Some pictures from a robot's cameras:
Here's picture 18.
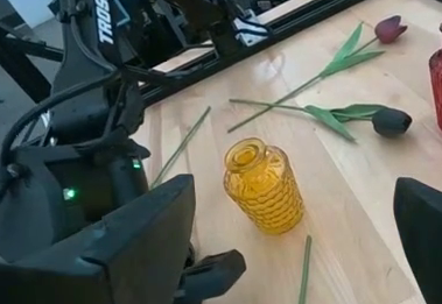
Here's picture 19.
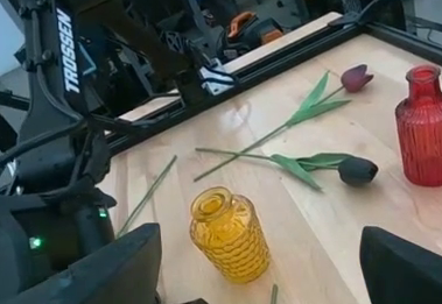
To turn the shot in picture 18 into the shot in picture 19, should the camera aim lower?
No.
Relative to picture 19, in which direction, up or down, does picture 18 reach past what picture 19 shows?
Down.
